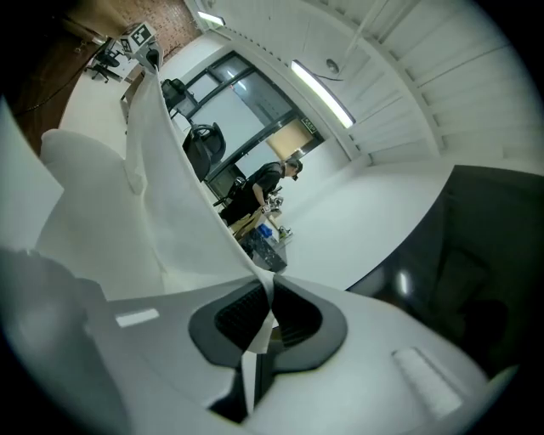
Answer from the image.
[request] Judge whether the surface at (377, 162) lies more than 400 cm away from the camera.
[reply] no
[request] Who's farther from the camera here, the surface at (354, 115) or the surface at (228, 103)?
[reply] surface at (228, 103)
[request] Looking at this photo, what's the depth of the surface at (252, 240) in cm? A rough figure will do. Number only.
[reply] 116
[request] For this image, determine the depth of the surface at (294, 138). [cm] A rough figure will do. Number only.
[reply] 252
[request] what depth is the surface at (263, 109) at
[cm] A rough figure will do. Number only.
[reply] 240
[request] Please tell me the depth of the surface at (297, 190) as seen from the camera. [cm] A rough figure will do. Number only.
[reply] 235
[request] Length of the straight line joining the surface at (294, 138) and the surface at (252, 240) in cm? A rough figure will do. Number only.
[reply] 239
